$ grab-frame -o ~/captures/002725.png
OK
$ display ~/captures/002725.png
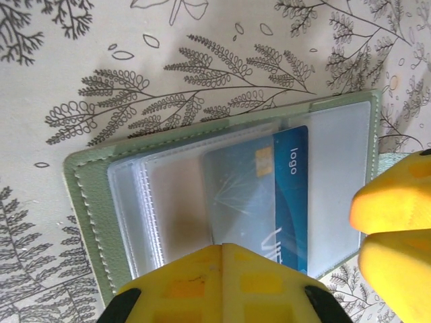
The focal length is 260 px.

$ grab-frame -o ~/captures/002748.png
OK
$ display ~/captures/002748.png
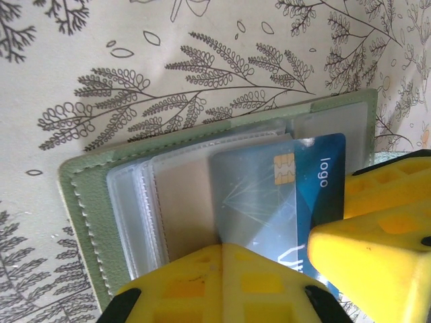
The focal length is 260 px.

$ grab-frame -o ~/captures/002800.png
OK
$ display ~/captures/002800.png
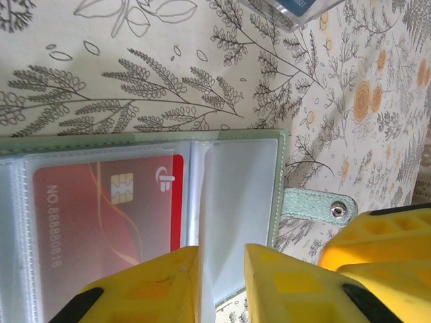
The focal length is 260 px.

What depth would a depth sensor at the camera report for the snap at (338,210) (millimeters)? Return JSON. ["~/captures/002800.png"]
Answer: {"estimate_mm": 174}
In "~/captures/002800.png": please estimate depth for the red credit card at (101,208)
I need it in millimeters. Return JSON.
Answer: {"estimate_mm": 91}
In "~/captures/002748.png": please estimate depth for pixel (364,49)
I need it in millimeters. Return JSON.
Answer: {"estimate_mm": 142}
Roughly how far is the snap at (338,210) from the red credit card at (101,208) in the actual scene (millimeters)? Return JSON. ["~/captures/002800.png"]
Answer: {"estimate_mm": 148}
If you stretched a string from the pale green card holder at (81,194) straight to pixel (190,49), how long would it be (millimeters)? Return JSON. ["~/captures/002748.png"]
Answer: {"estimate_mm": 56}
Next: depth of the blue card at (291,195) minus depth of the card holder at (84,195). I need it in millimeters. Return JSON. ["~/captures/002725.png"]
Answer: {"estimate_mm": 44}
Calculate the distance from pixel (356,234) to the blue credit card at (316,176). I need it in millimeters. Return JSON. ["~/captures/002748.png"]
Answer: {"estimate_mm": 25}
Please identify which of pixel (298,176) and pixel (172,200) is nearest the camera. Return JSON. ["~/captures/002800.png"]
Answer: {"estimate": "pixel (172,200)"}
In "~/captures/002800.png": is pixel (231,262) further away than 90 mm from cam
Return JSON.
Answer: {"estimate": true}
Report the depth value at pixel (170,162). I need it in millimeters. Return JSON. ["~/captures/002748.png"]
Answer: {"estimate_mm": 83}
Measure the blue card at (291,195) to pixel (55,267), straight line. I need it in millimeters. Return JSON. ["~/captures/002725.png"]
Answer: {"estimate_mm": 98}
